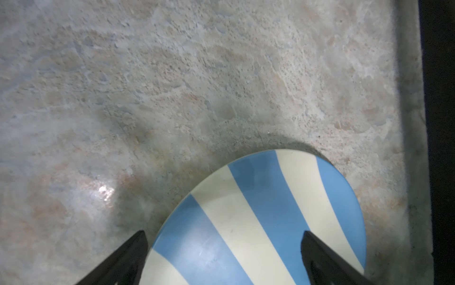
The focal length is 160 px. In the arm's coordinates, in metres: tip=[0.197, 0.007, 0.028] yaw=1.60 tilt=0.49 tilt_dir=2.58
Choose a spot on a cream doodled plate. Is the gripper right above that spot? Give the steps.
Cream doodled plate: at (229, 235)
Going straight down, the gripper lands at: (215, 222)
Gap right in the picture ≈ 0.011 m
Gap up in the picture ≈ -0.011 m
Picture right, in the arm's axes = (cos(yaw), sin(yaw)) = (cos(1.60), sin(1.60)) = (-0.029, 1.000)
Picture up, in the arm's axes = (-sin(yaw), cos(yaw)) = (-1.000, -0.029)
Move = gap right × picture right + gap up × picture up = 0.011 × (-0.029, 1.000) + (-0.011) × (-1.000, -0.029) = (0.011, 0.011) m
New position = tip + move = (0.197, 0.007) + (0.011, 0.011) = (0.208, 0.018) m
Distance to move = √(0.011² + 0.011²) = 0.016 m
Lined up (within 0.02 m)? 0.016 < 0.02, so yes
